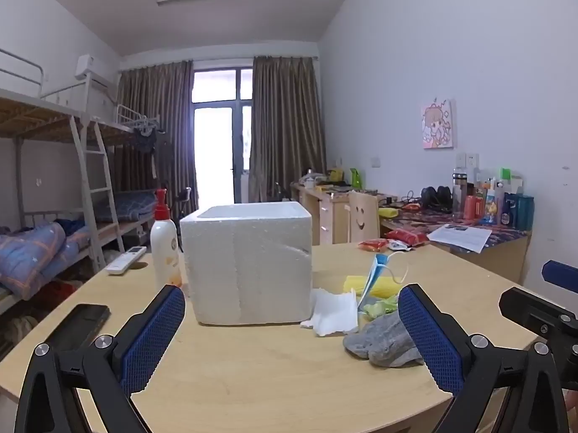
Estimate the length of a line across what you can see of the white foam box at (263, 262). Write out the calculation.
Actual size ≈ 17.5 cm
Edges: (185, 266), (311, 261)
Size in the image = √((311 − 185)² + (266 − 261)²) = 126 px
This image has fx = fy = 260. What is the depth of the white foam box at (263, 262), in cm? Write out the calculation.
Distance from the camera = focal length × actual size / size in the image = 260 × 17.5 / 126 = 36.1 cm
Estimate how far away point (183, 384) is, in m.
0.226
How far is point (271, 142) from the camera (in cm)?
375.2
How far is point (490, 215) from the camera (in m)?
0.912
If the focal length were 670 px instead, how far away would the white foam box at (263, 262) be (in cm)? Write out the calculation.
Distance from the camera = focal length × actual size / size in the image = 670 × 17.5 / 126 = 93.1 cm
